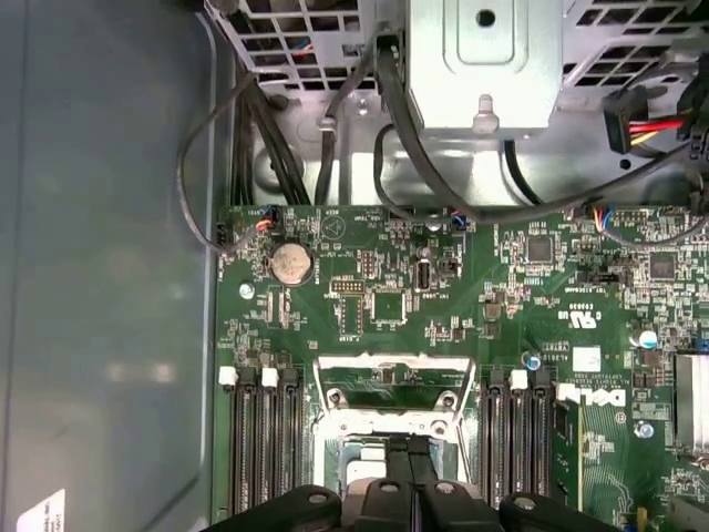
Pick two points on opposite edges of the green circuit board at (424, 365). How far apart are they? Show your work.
Actual size: about 22.6 cm
Opposite edges: (216, 361), (675, 372)
Size in the image = sqrt((675 - 216)^2 + (372 - 361)^2) = 459 px
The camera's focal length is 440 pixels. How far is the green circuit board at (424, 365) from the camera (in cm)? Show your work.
Depth = focal length * actual size / size in the image = 440 * 22.6 / 459 = 21.7 cm
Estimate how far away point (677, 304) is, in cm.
20.9
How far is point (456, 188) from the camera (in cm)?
23.2
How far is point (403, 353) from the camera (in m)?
0.218
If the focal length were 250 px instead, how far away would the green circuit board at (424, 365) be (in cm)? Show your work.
Depth = focal length * actual size / size in the image = 250 * 22.6 / 459 = 12.3 cm
